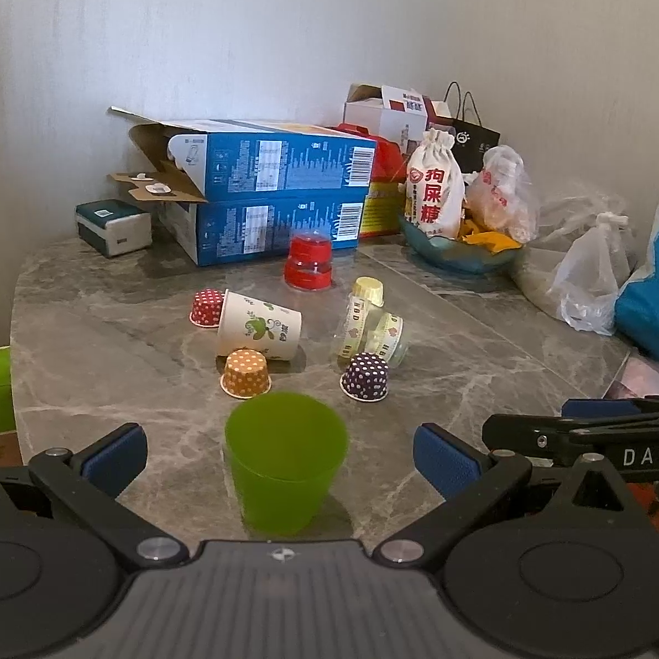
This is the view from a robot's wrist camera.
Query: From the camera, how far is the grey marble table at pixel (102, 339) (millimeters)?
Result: roughly 429 mm
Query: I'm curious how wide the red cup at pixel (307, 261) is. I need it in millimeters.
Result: roughly 61 mm
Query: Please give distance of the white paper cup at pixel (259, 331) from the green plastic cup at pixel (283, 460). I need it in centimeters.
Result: roughly 16.0 cm
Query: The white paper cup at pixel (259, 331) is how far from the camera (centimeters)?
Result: roughly 38.6 cm
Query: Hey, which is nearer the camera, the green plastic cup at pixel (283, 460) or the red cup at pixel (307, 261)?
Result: the green plastic cup
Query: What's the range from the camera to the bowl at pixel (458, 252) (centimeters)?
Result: roughly 60.9 cm
